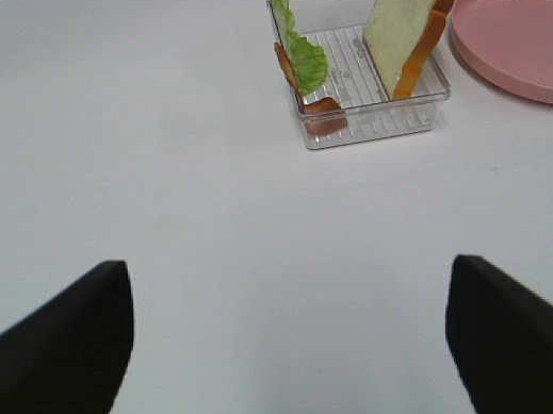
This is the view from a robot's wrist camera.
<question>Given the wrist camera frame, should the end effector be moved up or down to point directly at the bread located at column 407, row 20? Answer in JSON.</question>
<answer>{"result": "up"}</answer>
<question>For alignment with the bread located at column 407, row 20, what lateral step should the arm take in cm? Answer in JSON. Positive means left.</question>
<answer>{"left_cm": -11.3}</answer>
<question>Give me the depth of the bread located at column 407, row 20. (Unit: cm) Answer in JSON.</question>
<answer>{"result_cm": 47.5}</answer>
